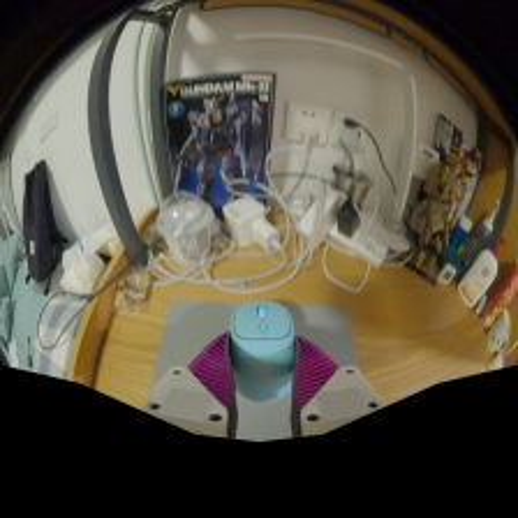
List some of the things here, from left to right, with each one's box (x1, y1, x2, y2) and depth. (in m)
- crumpled plastic wrapper: [113, 268, 150, 314], 0.277 m
- white cable: [148, 238, 284, 287], 0.313 m
- gray mat: [150, 301, 358, 439], 0.256 m
- clear plastic container: [155, 192, 215, 266], 0.287 m
- Gundam model box: [166, 74, 275, 217], 0.284 m
- white cable: [201, 245, 303, 294], 0.307 m
- white power adapter: [222, 197, 280, 254], 0.339 m
- white power adapter: [296, 190, 345, 252], 0.312 m
- white power strip: [328, 224, 388, 268], 0.328 m

